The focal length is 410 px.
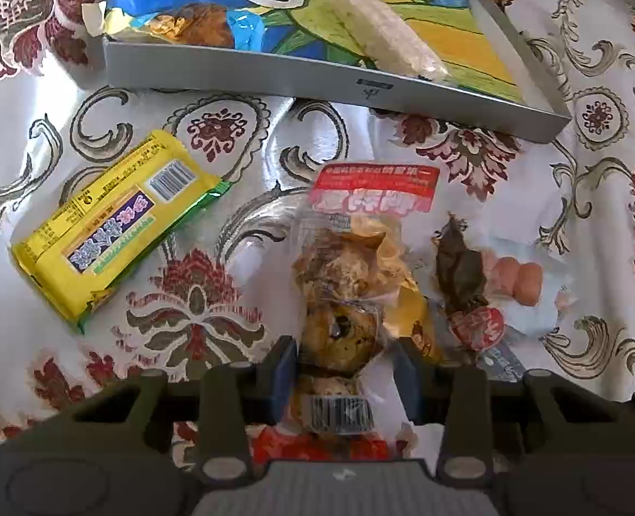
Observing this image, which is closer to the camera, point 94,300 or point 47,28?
point 94,300

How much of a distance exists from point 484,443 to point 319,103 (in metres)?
0.230

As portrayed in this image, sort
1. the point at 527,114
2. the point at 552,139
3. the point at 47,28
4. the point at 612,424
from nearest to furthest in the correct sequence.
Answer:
the point at 612,424
the point at 47,28
the point at 527,114
the point at 552,139

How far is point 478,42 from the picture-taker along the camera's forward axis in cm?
35.7

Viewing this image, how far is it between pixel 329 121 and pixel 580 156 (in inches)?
9.91

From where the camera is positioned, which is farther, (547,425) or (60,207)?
(60,207)

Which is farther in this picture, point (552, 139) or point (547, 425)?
point (552, 139)

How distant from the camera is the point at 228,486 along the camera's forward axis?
0.054 metres

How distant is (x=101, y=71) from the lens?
0.225 meters

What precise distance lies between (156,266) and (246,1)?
0.747ft

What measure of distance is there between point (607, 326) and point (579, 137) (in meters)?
0.200

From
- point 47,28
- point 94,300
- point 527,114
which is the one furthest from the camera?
point 527,114

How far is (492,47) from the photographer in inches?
14.07

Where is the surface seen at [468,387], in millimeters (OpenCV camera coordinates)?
(35, 31, 89)

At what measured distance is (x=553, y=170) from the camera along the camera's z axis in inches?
11.24

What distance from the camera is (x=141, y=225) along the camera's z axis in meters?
0.185

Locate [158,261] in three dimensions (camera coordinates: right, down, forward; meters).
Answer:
(-0.080, 0.002, 0.196)

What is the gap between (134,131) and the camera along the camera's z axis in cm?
21.5

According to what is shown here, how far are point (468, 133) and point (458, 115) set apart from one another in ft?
0.054

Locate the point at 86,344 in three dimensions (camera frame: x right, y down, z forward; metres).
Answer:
(-0.107, 0.040, 0.164)

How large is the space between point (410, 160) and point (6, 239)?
0.247 m

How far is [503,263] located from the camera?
22.8 cm

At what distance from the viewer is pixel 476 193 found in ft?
0.876
